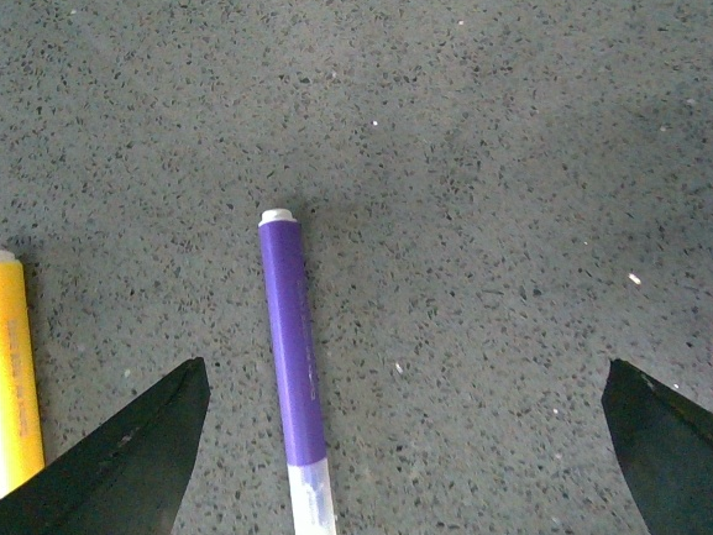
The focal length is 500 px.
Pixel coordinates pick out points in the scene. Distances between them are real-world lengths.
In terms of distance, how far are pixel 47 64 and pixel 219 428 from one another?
0.176 meters

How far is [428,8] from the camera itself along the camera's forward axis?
21.5 centimetres

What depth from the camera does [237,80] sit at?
21.3 cm

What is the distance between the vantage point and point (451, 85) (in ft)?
0.687

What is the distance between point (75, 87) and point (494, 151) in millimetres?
183

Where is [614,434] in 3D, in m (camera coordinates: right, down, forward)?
(0.050, 0.033, 0.095)

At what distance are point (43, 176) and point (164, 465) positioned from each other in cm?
17.8

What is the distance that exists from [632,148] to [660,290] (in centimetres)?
5.9

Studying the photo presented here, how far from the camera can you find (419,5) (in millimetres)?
215

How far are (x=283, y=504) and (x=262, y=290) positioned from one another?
3.27 inches

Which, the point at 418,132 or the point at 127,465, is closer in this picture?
the point at 127,465

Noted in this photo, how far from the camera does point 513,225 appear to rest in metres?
0.200

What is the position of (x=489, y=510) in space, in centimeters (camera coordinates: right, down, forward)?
(5.1, 9.2, 18.4)

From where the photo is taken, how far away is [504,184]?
202 mm

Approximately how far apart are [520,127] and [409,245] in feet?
0.224

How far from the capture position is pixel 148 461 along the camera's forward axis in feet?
0.248

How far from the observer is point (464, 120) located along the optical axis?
0.679 ft

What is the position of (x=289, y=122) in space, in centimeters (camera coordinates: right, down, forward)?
(-2.8, -6.1, 20.9)

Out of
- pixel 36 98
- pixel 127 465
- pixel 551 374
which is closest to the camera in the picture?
pixel 127 465

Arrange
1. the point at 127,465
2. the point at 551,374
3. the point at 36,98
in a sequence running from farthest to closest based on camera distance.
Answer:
the point at 36,98 → the point at 551,374 → the point at 127,465

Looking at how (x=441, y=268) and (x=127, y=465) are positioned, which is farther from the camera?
(x=441, y=268)

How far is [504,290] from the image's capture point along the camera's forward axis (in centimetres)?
19.6

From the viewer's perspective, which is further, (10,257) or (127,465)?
(10,257)
